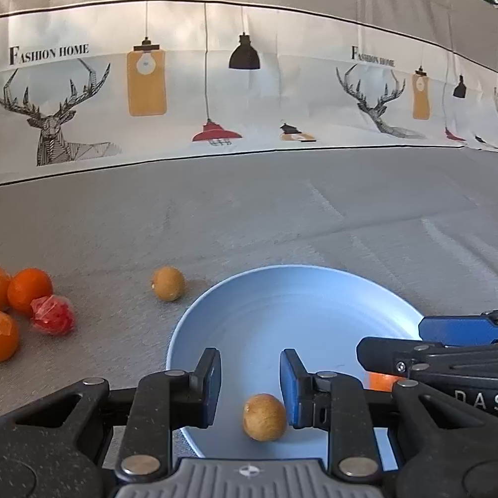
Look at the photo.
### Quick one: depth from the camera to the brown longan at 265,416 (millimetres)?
198 mm.

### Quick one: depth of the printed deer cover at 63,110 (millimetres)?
476 mm.

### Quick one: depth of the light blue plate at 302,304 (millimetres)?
294 mm.

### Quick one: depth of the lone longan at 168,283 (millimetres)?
282 mm.

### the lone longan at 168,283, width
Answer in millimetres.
27 mm.

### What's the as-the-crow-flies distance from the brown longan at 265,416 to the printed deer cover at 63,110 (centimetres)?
51.7 cm.

